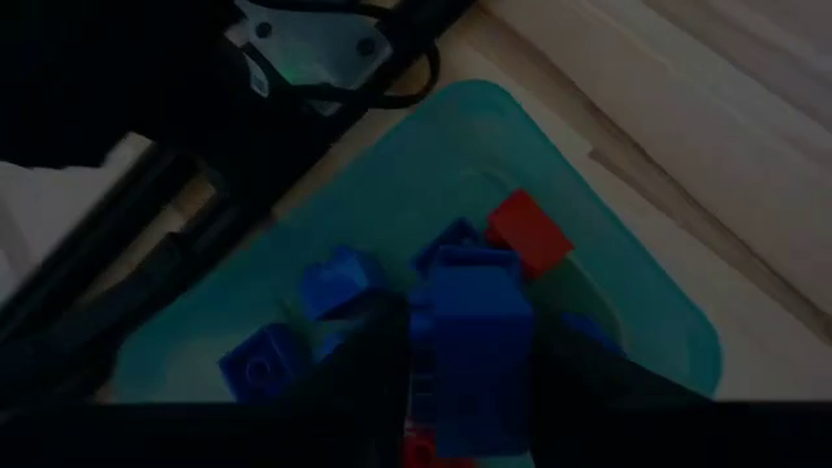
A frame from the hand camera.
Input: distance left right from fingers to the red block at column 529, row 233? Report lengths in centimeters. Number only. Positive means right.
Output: 3.3
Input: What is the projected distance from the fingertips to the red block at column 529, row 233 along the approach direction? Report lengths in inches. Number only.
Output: 2.3
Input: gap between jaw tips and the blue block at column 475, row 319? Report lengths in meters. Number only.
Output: 0.032
